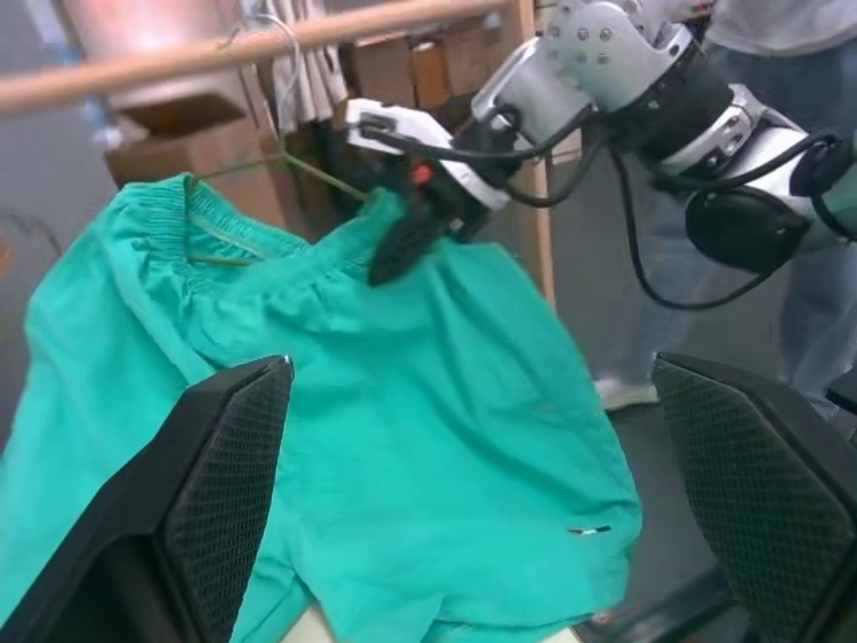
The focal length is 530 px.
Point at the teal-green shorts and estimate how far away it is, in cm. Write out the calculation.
Location: (450, 454)
Edge pixels: (311, 599), (342, 227)
Size in the image = √((342 − 311)² + (599 − 227)²) = 373 px
Physical size ≈ 23.0 cm
Distance from the camera = focal length × physical size / size in the image = 530 × 23.0 / 373 = 32.7 cm
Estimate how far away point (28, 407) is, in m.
0.298
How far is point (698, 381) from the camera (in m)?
0.090
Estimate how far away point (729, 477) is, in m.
0.080
